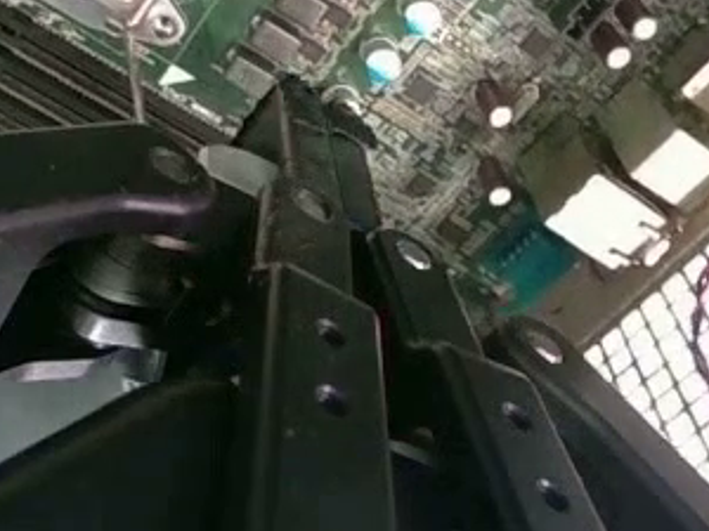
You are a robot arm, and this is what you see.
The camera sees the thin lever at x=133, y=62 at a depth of 21.0 centimeters.
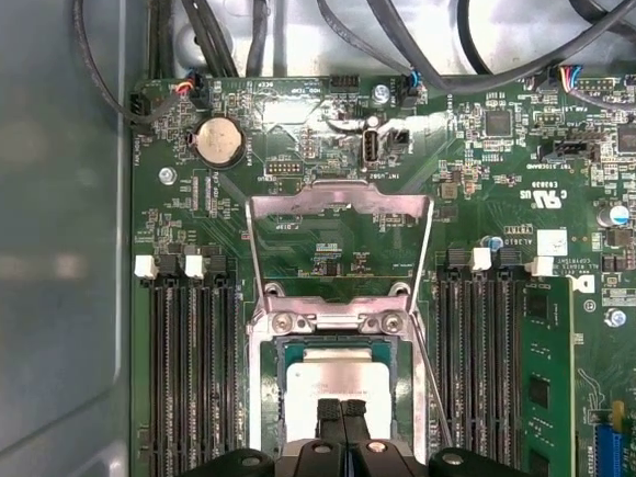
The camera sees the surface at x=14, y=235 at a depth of 12.3 centimeters.
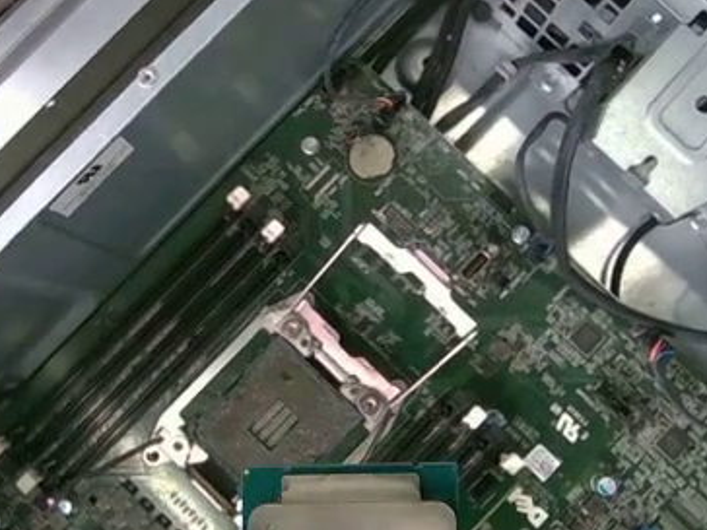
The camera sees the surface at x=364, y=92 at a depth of 34.8 centimeters.
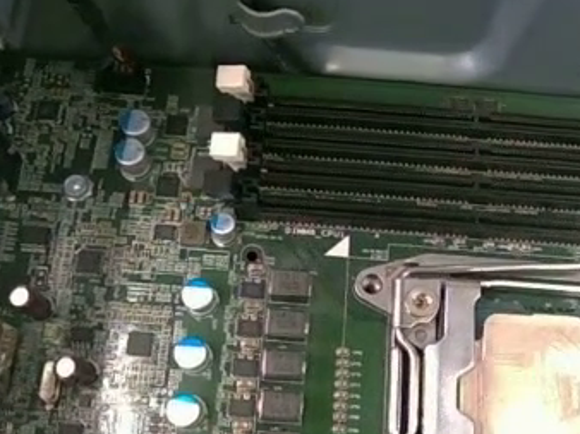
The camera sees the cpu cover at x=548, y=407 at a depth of 16.2 centimeters.
